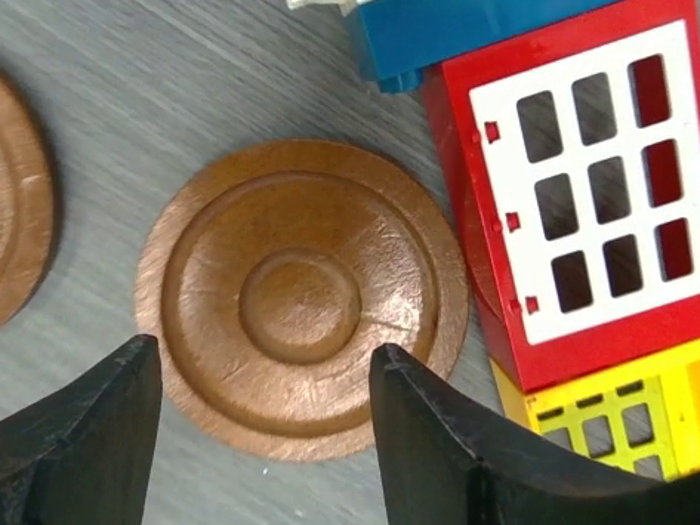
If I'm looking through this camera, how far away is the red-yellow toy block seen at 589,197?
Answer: Maybe 17.5 centimeters.
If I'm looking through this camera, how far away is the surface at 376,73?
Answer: Maybe 16.4 centimeters.
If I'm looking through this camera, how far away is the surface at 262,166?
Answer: Maybe 20.1 centimeters.
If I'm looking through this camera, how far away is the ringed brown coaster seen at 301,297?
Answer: Maybe 21.3 centimeters.
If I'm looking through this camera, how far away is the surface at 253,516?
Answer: Maybe 23.3 centimeters.
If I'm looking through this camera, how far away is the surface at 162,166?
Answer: Maybe 20.4 centimeters.
